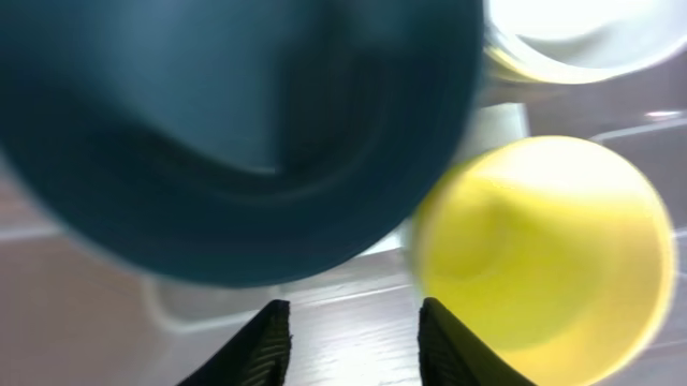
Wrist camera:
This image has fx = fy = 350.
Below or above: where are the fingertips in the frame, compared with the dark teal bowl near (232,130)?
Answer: below
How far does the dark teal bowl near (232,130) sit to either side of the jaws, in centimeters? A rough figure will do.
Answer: left by 6 centimeters
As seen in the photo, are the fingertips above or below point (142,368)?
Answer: above
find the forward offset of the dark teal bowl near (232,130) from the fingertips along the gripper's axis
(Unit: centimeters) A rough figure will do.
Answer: 10 centimeters
